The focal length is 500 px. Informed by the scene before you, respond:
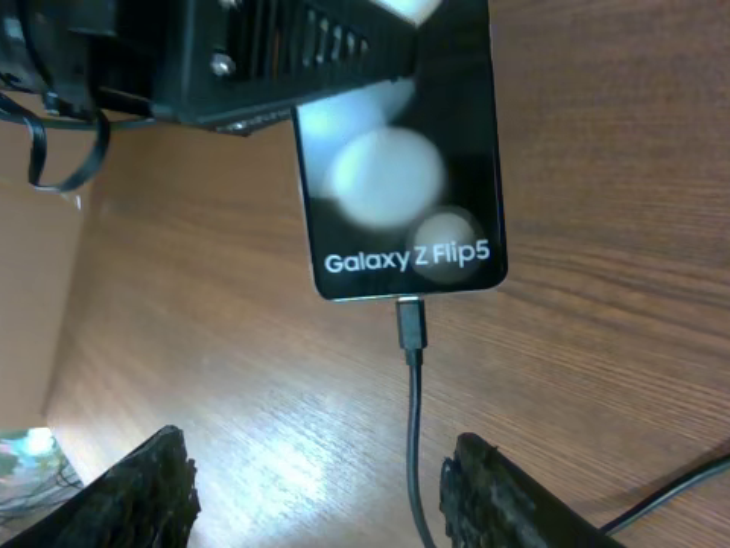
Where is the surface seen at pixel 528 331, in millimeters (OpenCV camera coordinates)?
(89, 31, 280)

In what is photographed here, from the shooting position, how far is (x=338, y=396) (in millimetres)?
365

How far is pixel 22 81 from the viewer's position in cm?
17.4

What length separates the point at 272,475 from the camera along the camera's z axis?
400 millimetres

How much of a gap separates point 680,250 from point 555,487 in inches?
5.13

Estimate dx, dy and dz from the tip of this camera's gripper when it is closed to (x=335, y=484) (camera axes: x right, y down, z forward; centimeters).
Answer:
(-1.4, 11.7, 26.0)

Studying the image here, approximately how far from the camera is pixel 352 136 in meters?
0.17

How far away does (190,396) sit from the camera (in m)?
0.50

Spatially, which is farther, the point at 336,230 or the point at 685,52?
the point at 685,52

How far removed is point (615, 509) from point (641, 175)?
160 mm

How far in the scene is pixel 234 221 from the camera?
491 millimetres

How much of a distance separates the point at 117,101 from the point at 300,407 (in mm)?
286

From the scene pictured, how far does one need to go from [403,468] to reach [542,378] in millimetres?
108

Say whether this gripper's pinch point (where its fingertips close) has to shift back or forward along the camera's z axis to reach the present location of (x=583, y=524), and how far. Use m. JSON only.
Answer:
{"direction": "back", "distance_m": 0.031}

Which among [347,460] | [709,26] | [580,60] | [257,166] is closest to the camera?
[709,26]

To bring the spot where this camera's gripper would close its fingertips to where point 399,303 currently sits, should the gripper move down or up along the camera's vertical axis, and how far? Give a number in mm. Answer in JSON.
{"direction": "up", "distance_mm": 23}

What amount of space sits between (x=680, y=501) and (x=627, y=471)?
0.02 metres

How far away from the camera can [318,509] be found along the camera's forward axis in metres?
0.36

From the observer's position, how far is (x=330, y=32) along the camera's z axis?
158 mm

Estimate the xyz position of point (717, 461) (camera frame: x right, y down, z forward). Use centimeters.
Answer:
(14.7, 7.9, 22.0)

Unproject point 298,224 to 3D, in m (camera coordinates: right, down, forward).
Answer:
(-0.058, -0.043, 0.423)

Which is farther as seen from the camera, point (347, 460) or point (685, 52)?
point (347, 460)

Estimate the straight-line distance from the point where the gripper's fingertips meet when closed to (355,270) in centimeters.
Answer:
9.5

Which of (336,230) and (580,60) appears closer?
(336,230)

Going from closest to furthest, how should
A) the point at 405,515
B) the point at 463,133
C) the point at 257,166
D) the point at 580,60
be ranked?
the point at 463,133
the point at 580,60
the point at 405,515
the point at 257,166

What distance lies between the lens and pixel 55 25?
136 mm

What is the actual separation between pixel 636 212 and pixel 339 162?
6.36 inches
